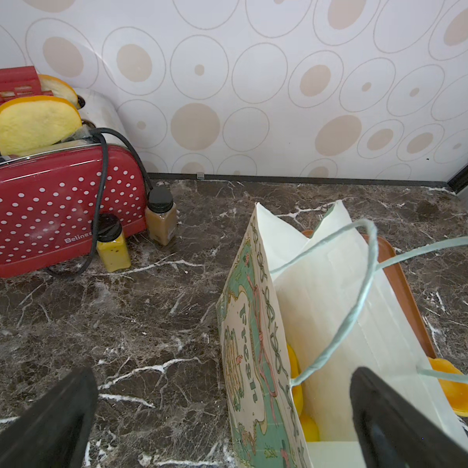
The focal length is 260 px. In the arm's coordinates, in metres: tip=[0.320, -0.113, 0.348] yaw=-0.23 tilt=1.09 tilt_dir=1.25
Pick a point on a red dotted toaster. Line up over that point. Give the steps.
Red dotted toaster: at (18, 203)
Spot straight below the gripper: (183, 419)
Gap right in the image ≈ -0.233 m
Gap up in the image ≈ 0.214 m
Image right, in the arm's axes = (cos(yaw), sin(yaw)) = (cos(-0.23), sin(-0.23)) = (0.974, -0.228)
Image up, in the arm's axes = (-sin(yaw), cos(yaw)) = (0.228, 0.974)
Move = gap right × image right + gap up × image up = -0.233 × (0.974, -0.228) + 0.214 × (0.228, 0.974) = (-0.178, 0.262) m
Target = tip + move = (0.320, -0.113) + (-0.178, 0.262) = (0.142, 0.149) m
Distance to move = √((-0.178)² + 0.262²) = 0.317 m
Already lined up (within 0.02 m)? 0.317 ≥ 0.02, so no
